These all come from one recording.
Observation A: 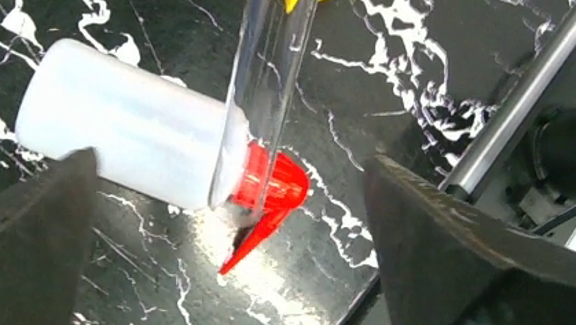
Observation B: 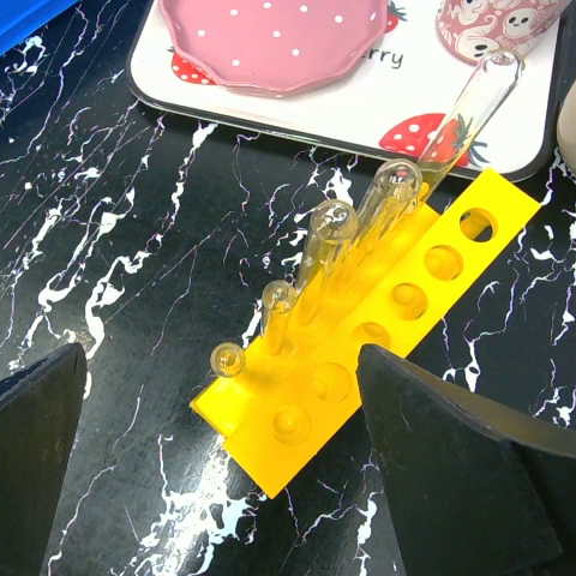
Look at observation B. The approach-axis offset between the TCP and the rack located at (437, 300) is 0.08 metres.
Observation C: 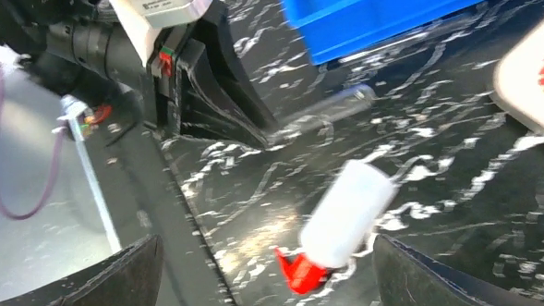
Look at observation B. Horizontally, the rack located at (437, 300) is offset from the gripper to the right.
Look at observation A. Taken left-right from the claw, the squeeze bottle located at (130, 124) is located 0.05 metres left.
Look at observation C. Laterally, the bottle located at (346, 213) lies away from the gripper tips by 0.08 metres right.
